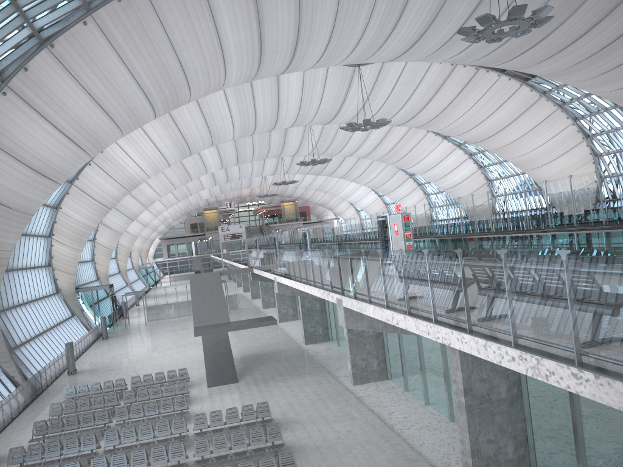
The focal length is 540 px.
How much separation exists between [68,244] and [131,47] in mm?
24373

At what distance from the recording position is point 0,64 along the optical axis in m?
20.5

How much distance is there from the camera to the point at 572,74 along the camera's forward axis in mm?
36387

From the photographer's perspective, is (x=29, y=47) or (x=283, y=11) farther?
(x=283, y=11)

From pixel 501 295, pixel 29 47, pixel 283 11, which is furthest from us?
pixel 283 11

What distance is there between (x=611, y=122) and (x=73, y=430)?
152ft

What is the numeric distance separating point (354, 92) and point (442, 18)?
16553mm

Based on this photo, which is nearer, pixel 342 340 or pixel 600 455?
pixel 600 455

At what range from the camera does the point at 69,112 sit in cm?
2432

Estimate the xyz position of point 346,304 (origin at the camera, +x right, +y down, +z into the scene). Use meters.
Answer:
(0.79, 1.59, 12.13)

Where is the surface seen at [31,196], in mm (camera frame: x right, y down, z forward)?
(-13721, -1803, 26423)

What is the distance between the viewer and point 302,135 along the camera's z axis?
207 ft

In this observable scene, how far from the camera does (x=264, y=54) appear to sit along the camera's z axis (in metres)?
28.3

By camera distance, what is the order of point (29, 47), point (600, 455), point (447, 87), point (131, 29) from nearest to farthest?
point (600, 455) → point (29, 47) → point (131, 29) → point (447, 87)

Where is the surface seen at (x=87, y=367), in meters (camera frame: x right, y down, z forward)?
(-13.67, 8.18, 32.91)

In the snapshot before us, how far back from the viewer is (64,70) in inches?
893

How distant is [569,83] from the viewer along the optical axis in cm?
3873

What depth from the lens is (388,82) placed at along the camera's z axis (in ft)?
147

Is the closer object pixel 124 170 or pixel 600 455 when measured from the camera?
pixel 600 455

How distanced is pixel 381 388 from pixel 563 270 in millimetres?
18191

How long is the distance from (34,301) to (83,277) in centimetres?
1776

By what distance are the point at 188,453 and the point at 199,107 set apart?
29758 millimetres

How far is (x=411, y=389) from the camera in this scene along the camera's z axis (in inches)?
816
